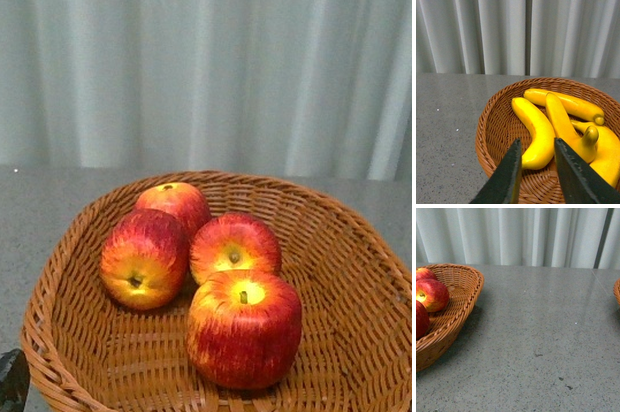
[INFO] distance from fingertips to the apples at (244, 328): 14.6 centimeters
